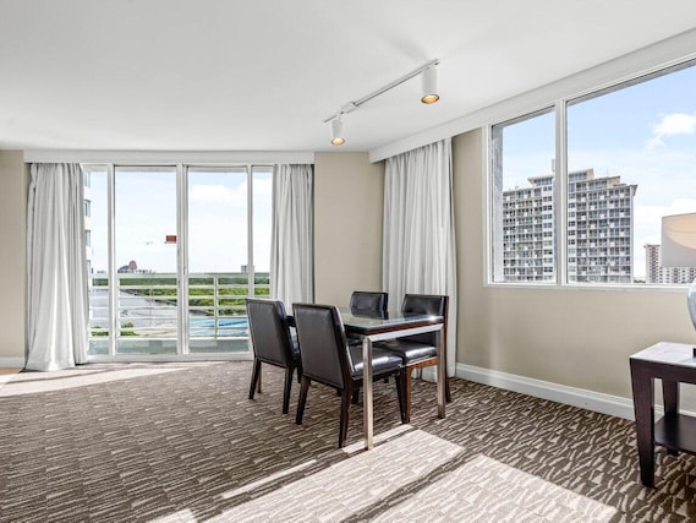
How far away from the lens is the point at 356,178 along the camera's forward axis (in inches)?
207

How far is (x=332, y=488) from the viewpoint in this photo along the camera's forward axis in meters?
2.19

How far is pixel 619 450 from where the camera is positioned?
2632 millimetres

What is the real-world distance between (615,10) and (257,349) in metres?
3.23

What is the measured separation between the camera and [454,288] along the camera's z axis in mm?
4311

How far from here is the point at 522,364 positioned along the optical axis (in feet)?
12.4

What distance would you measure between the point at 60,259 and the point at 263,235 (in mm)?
2285

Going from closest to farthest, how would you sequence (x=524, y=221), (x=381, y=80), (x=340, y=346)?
(x=340, y=346)
(x=381, y=80)
(x=524, y=221)

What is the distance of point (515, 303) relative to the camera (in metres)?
3.85

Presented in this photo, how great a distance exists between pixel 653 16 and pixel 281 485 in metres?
3.23

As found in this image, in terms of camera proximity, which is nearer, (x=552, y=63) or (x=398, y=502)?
(x=398, y=502)

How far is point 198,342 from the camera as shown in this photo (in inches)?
207

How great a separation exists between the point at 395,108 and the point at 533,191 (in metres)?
1.37

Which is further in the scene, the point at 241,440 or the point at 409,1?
the point at 241,440

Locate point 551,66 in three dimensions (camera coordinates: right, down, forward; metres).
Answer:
(1.41, -1.36, 3.15)

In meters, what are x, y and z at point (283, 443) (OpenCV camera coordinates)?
(-0.40, 1.12, 2.71)

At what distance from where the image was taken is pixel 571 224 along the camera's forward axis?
3.53m

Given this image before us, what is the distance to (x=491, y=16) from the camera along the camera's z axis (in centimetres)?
248

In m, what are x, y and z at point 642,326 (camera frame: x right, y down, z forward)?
(1.97, 0.43, 3.05)

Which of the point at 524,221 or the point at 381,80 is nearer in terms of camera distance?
the point at 381,80

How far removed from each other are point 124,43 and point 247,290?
314 centimetres

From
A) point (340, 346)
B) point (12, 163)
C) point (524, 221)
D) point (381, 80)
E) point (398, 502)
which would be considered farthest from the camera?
point (12, 163)

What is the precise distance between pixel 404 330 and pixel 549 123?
216 cm
